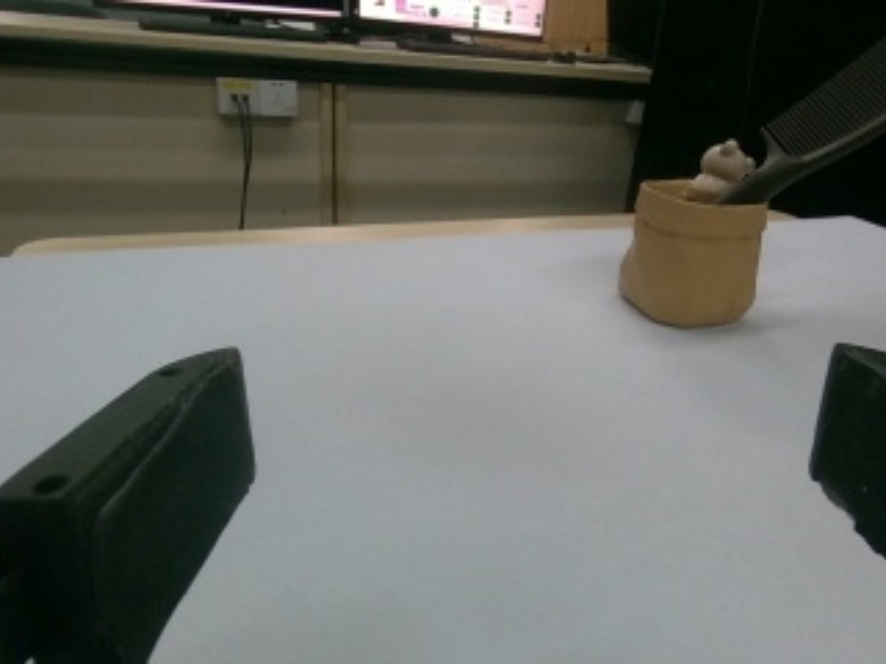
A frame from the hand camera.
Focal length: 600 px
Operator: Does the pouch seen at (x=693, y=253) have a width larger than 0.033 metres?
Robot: yes
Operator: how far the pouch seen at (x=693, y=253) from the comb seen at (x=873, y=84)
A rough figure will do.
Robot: about 0.13 metres
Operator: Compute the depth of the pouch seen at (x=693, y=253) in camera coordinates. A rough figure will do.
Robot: about 0.35 metres
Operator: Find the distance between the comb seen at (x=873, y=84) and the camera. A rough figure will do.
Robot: about 0.32 metres
